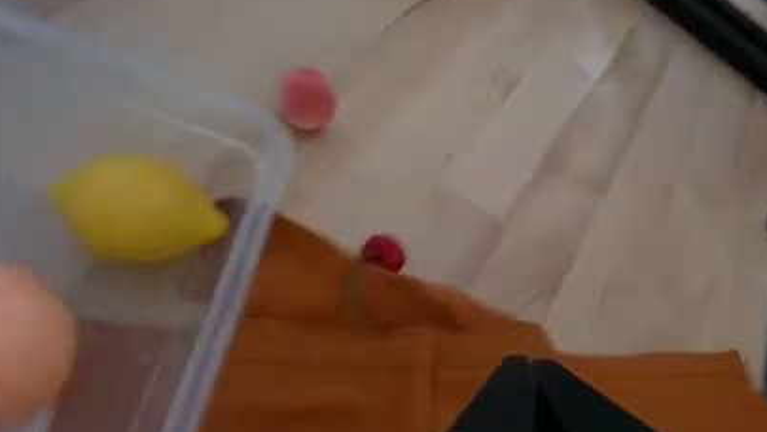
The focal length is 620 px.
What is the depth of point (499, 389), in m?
0.09
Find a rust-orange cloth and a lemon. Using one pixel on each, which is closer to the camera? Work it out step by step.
Rust-orange cloth: pixel (364, 357), depth ≈ 27.6 cm
Lemon: pixel (141, 215), depth ≈ 23.5 cm
Comparison: 23.5 < 27.6
Answer: lemon
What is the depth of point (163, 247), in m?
0.25
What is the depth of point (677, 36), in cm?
57.7
